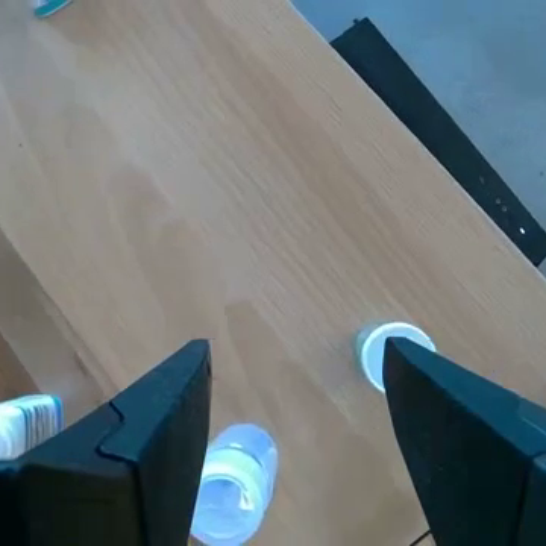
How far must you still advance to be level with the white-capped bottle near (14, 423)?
18.7cm

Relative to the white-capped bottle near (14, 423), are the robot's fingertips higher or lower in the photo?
Higher

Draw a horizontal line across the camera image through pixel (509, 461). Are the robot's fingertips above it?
Yes

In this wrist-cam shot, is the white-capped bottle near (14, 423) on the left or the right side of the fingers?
Left

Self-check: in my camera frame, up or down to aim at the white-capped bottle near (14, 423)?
Down

